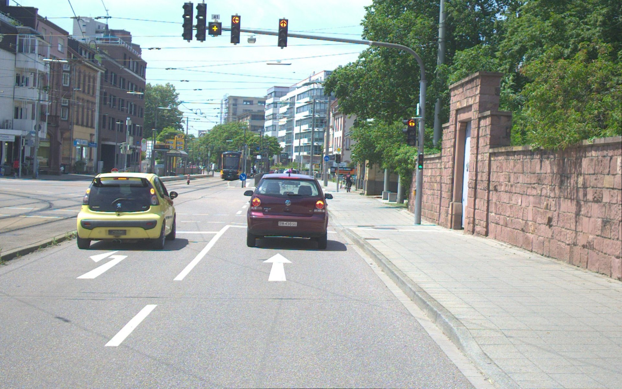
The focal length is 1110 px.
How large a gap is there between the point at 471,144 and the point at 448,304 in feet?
59.9

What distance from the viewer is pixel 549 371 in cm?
850

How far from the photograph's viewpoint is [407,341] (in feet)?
33.2

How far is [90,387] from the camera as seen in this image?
7812mm

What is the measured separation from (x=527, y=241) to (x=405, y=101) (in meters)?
25.5

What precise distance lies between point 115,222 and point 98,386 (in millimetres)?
12932

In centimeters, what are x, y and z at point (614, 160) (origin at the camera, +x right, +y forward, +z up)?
(438, 1593, 43)

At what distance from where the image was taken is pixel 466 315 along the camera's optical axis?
11028 mm

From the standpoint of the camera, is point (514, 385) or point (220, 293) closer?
point (514, 385)

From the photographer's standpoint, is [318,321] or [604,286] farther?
[604,286]

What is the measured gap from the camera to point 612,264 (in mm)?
15766

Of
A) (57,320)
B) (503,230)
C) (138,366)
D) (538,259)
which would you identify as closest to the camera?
(138,366)

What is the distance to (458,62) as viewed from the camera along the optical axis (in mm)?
45555

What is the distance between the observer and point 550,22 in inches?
1243

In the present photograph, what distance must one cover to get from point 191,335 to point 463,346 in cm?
254

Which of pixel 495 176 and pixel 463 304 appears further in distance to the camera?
pixel 495 176

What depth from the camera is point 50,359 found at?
8.99 m

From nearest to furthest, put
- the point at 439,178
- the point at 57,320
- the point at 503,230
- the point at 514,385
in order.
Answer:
the point at 514,385 → the point at 57,320 → the point at 503,230 → the point at 439,178

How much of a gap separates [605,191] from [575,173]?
6.25ft

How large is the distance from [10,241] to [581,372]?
14.4 meters

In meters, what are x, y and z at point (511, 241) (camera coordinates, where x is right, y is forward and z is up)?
(4.22, 23.15, -1.05)

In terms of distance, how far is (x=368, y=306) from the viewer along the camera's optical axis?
12763 mm

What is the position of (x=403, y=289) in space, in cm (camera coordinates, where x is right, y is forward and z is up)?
(125, 1476, -130)
